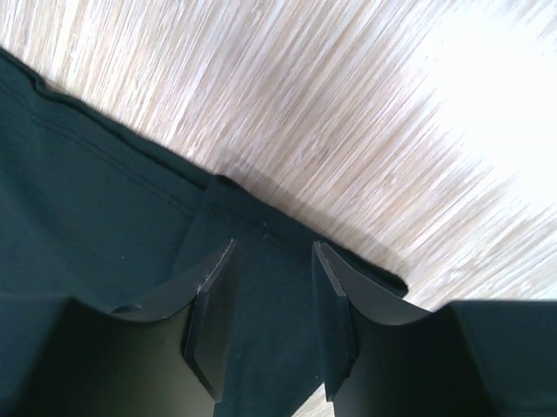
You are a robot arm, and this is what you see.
Q: L/R offset to the black fabric located at column 107, row 215 from the tips in m? Format: JSON Positive means right.
A: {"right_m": -0.108}
Q: how far forward must the claw go to be level with the black fabric located at column 107, row 215
Report lengths in m. Format: JSON
A: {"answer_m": 0.054}
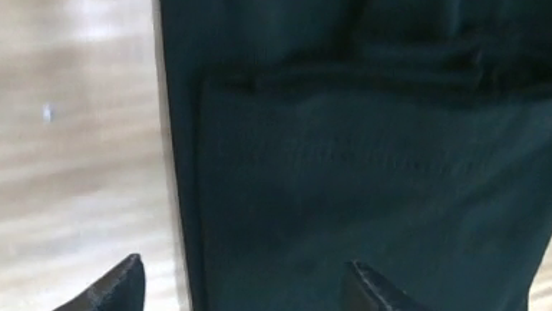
Q: L/R offset to the black fabric located at column 387, row 75 from the tips in m? Format: JSON Positive means right.
A: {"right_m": 0.045}
Q: how far forward must the claw go to be level with the black fabric located at column 387, row 75
Report lengths in m. Format: JSON
A: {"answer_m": 0.063}
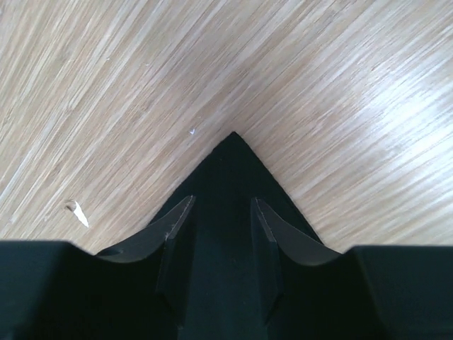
Q: L/R offset to the black fabric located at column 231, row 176 from the tips in m? Format: JSON Use signs: + is right.
A: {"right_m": 0.005}
Q: how far forward must the claw go to be level with the black fabric
Report lengths in m. Format: JSON
A: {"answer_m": 0.020}
